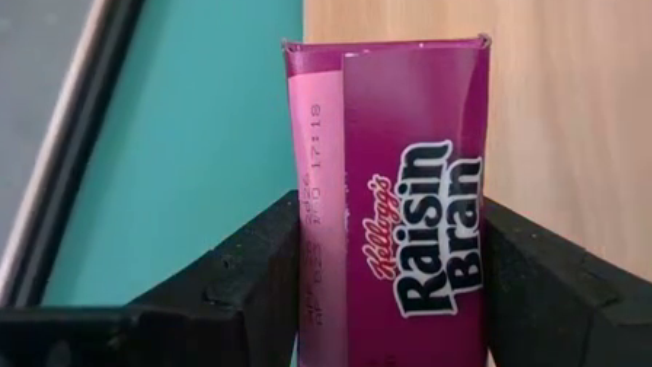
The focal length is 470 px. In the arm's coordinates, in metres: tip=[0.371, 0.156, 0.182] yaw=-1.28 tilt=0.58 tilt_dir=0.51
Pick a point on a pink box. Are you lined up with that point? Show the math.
Pink box: pixel (390, 219)
Where the gripper would land: (386, 211)
Offset right in the picture: about 0.002 m
Offset up in the picture: about -0.003 m
Picture right, in the arm's axes = (cos(yaw), sin(yaw)) = (cos(-1.28), sin(-1.28)) = (0.287, -0.958)
Picture up, in the arm's axes = (-sin(yaw), cos(yaw)) = (0.958, 0.287)
Move = offset right * picture right + offset up * picture up = 0.002 * (0.287, -0.958) + (-0.003) * (0.958, 0.287) = (-0.002, -0.003) m
New position = tip + move = (0.371, 0.156) + (-0.002, -0.003) = (0.369, 0.153) m
Distance to move = sqrt((-0.002)^2 + (-0.003)^2) = 0.004 m
Lined up (within 0.02 m)? 0.004 < 0.02, so yes
